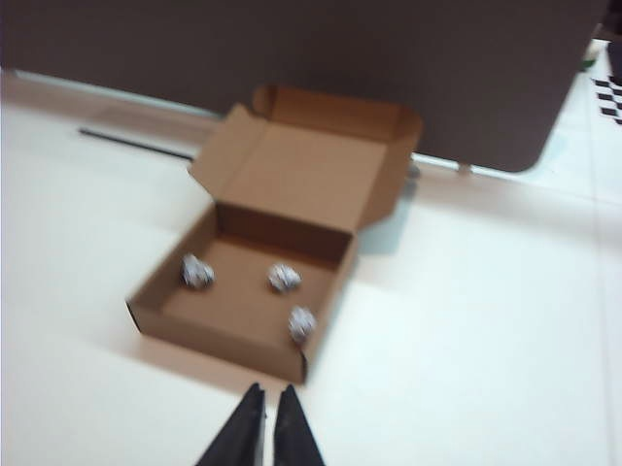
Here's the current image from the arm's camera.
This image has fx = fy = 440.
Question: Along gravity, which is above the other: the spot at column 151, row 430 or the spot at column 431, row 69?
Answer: spot at column 431, row 69

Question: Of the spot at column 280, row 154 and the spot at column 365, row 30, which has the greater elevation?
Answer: spot at column 365, row 30

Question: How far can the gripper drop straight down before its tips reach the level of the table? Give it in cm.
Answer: 34.8

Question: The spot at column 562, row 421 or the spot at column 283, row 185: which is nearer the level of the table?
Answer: spot at column 562, row 421

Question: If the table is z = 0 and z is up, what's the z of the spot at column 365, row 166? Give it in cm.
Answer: 7.4

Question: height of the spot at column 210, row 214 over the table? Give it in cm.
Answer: 4.6

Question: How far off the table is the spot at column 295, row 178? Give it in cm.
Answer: 6.8

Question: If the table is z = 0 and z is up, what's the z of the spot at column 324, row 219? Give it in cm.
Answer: 6.1

